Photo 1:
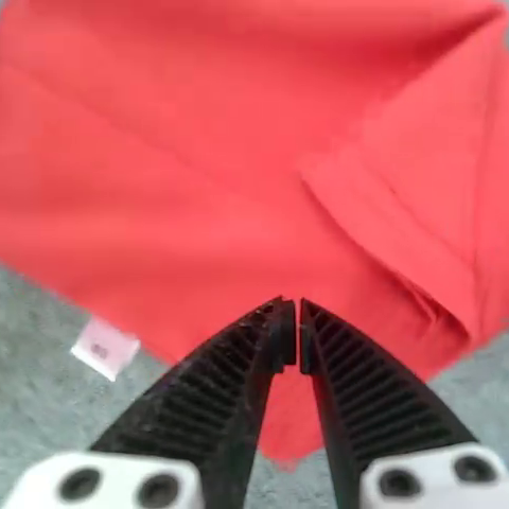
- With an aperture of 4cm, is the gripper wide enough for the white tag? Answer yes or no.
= Yes
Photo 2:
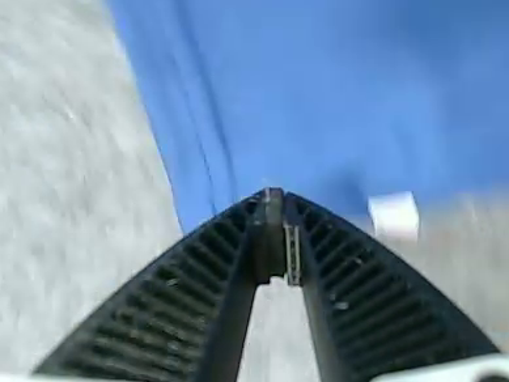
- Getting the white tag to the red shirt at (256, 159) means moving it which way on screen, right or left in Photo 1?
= right
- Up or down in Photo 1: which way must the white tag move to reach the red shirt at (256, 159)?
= up
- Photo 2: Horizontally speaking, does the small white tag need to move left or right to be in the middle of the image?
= left
